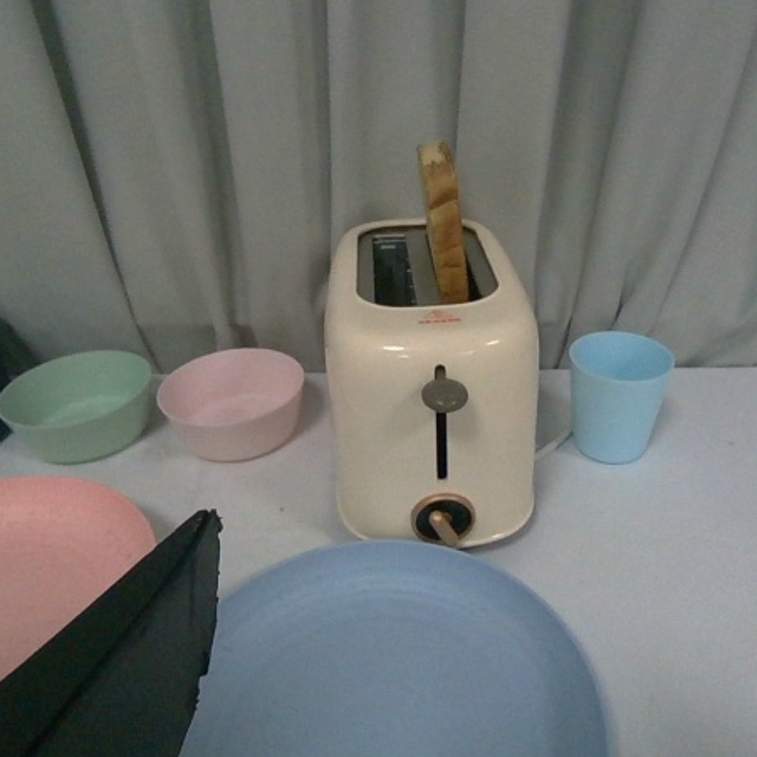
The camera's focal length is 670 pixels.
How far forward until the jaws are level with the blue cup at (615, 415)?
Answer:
I'd say 32.8 cm.
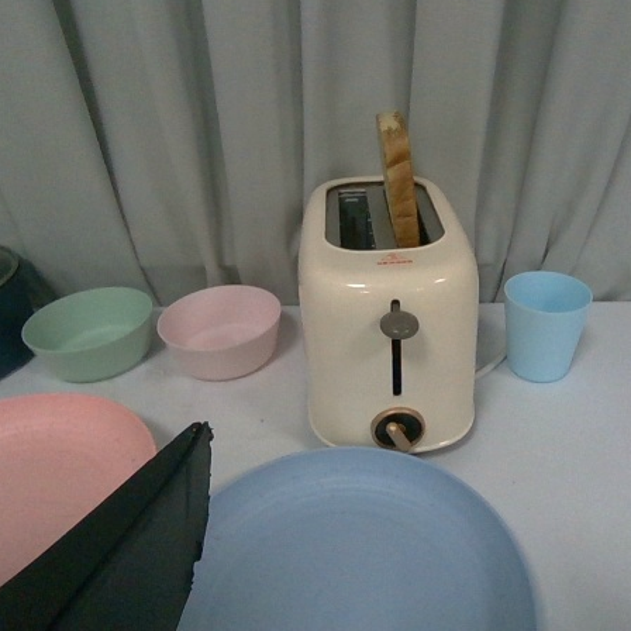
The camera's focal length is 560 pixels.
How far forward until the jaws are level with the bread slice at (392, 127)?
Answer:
I'd say 33.8 cm.
